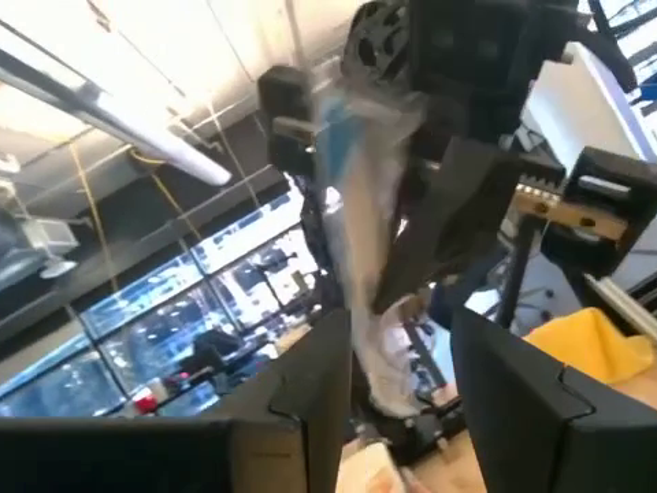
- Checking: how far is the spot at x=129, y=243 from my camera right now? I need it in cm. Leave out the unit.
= 449.7
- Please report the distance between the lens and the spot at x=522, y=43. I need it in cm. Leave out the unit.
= 17.3
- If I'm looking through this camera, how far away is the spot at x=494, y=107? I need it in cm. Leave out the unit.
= 19.4
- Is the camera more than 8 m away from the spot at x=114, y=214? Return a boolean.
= false
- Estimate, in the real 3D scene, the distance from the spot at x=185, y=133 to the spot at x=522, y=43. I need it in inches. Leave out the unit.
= 154.7
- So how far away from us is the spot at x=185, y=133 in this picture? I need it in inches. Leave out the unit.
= 149.5
